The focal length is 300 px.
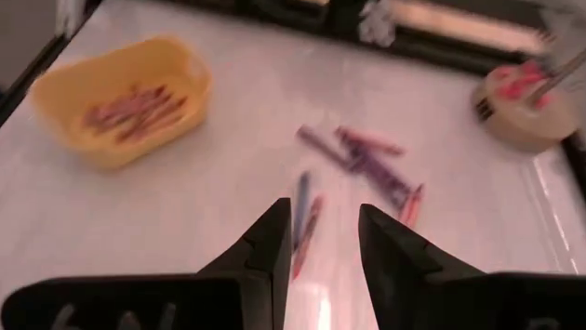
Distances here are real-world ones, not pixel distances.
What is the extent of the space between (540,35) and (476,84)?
252mm

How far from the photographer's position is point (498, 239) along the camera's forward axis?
0.35 meters

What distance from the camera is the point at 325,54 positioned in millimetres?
463

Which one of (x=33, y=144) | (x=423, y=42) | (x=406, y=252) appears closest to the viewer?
(x=406, y=252)

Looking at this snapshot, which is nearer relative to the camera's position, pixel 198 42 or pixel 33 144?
pixel 33 144

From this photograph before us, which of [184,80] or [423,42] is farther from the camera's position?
[423,42]

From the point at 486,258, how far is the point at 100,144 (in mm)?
437

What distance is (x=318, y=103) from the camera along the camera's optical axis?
16.14 inches

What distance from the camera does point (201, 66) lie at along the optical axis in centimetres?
33.9

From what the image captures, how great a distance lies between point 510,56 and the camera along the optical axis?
1.684 ft

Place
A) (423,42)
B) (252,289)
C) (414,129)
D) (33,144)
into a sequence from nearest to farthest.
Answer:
(252,289) → (33,144) → (414,129) → (423,42)

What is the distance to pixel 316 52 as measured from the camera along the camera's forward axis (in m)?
0.46

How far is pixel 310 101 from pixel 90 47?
29.2cm

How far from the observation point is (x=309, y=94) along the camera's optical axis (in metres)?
0.42

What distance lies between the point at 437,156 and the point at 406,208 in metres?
0.10

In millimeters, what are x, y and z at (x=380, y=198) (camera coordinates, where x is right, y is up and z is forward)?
(104, -40, 355)

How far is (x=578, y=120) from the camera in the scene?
1.404 feet

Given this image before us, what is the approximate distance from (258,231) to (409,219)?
30.4cm

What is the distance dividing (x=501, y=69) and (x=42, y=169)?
611 mm

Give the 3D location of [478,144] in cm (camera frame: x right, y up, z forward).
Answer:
(26.4, 2.9, 42.2)

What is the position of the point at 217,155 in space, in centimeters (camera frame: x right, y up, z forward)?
(-8.7, 1.1, 34.7)

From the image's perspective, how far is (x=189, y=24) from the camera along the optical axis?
440 millimetres

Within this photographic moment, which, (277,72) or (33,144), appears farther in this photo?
(277,72)
